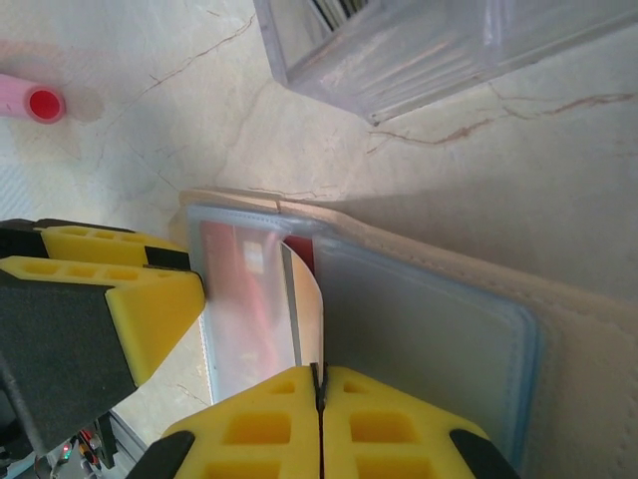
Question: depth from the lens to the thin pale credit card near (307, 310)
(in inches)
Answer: I'd estimate 5.0 inches.

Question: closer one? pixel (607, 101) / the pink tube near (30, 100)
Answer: Pixel (607, 101) is nearer.

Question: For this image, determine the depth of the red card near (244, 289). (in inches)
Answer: Around 5.8 inches.

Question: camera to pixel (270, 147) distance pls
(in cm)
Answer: 12.5 centimetres or so.

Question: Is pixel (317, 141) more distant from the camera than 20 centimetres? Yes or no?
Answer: No.

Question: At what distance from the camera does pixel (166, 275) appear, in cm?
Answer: 14.2 centimetres, roughly.

